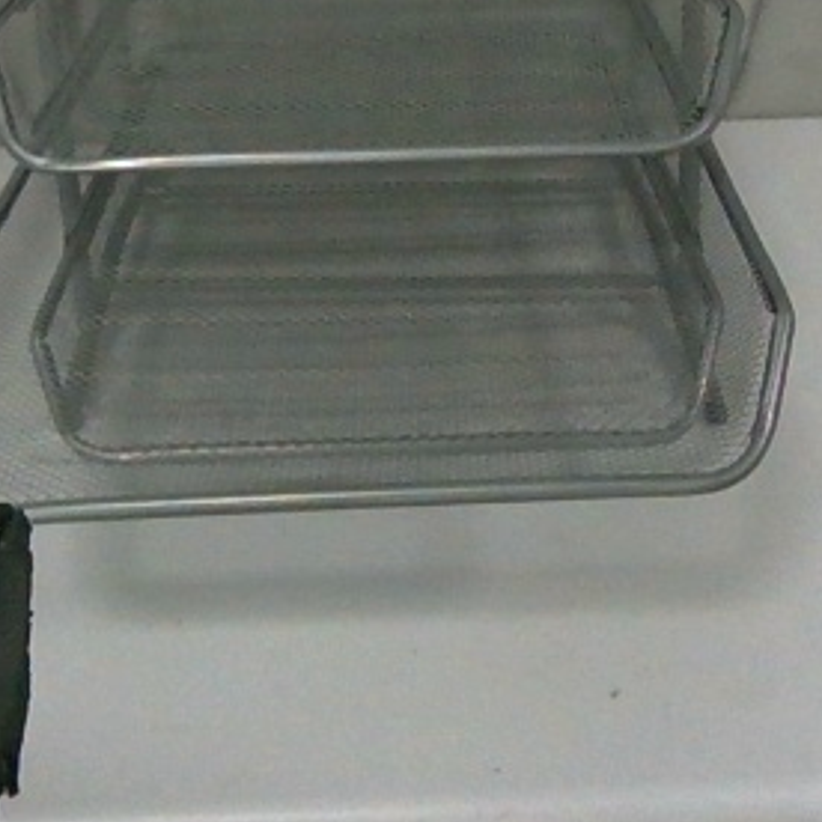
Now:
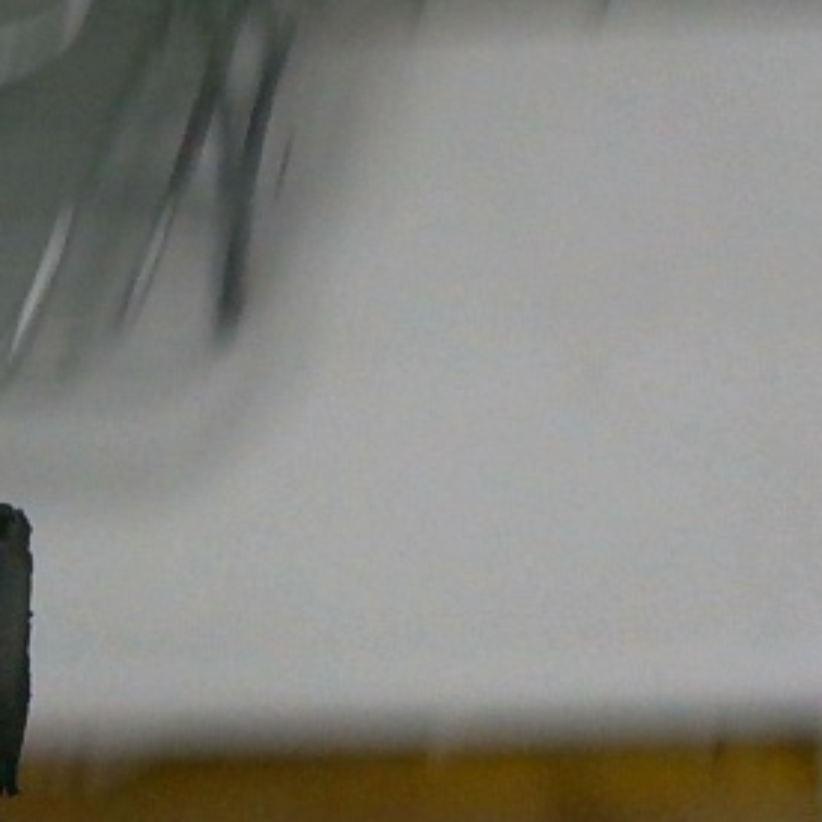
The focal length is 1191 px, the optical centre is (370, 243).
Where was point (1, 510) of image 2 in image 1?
on the gripper
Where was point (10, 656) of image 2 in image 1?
on the gripper
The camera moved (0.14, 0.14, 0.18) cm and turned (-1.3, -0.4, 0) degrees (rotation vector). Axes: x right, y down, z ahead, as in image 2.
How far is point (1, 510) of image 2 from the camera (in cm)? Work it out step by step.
In image 1: it moves with the camera, so can't triangulate
Depth by eye ≈ 10.0 cm
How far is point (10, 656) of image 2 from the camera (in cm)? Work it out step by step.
In image 1: it moves with the camera, so can't triangulate
Depth by eye ≈ 9.4 cm
